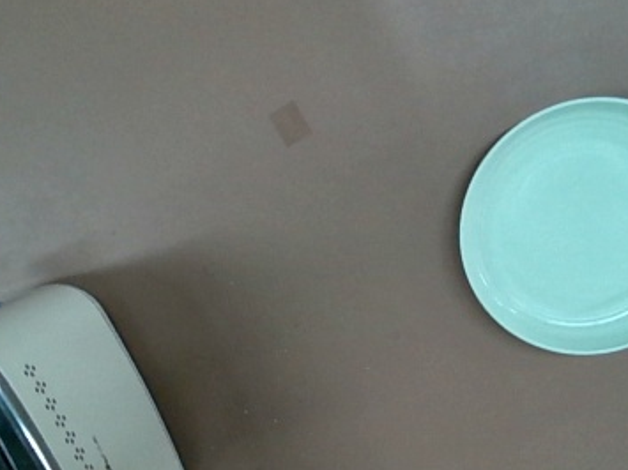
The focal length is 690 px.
- If you measured straight from point column 528, row 76 to point column 487, row 99 with a ruler, what would you get (cm)? Answer in a sentence.
- The segment joining point column 528, row 76 and point column 487, row 99 has a length of 3.5 centimeters.
- Camera-to-point column 99, row 140 range (cm)? Answer in a sentence.
- Point column 99, row 140 appears at a camera distance of 57.1 centimeters.
- Work out how far point column 528, row 76 is from the camera's viewpoint. I need it in cm. Answer in a sentence.
- Seen from the camera, point column 528, row 76 lies at a depth of 53.0 centimeters.
- Can you measure point column 84, row 53 to point column 41, row 94 (cm)? Answer in a sentence.
- Taking depth into account, point column 84, row 53 and point column 41, row 94 are 5.0 centimeters apart.
